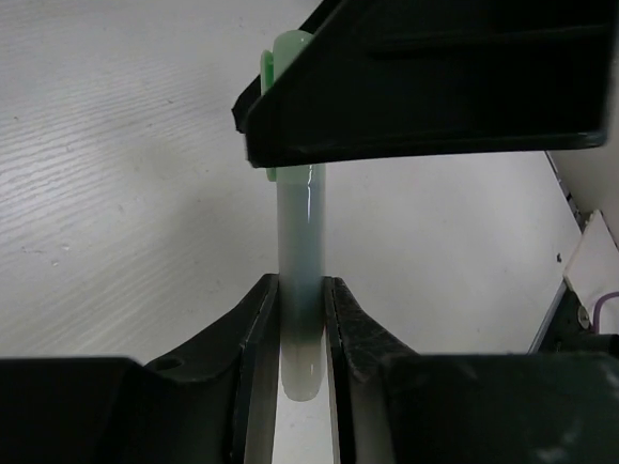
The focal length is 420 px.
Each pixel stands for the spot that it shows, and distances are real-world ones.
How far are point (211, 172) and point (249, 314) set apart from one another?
0.176m

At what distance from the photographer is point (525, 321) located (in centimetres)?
44.8

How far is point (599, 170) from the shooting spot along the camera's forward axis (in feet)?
2.005

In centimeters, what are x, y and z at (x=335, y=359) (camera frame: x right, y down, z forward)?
(0.5, 2.4, 7.8)

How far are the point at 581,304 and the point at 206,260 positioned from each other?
504mm

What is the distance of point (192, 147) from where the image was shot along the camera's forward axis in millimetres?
260

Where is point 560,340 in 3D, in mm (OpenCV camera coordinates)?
(287, 124, 465)

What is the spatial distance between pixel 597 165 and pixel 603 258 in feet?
0.457

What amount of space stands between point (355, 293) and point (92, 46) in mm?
229

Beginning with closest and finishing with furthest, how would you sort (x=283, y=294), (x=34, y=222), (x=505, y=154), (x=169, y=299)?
(x=283, y=294) → (x=34, y=222) → (x=169, y=299) → (x=505, y=154)

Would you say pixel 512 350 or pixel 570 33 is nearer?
pixel 570 33

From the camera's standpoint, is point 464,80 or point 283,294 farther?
point 283,294

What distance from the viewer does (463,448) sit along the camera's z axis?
0.096 ft

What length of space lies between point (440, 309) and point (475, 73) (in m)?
0.305

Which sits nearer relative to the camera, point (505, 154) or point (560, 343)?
point (560, 343)

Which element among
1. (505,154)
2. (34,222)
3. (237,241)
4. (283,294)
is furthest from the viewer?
(505,154)

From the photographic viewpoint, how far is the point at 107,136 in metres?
0.231

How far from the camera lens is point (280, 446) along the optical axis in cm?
25.2

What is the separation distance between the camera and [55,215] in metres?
0.208

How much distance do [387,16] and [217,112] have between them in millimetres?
203

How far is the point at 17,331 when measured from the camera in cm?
18.9

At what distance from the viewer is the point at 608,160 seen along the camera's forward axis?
0.597 meters

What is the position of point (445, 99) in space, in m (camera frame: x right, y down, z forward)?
(0.031, -0.030, 0.093)
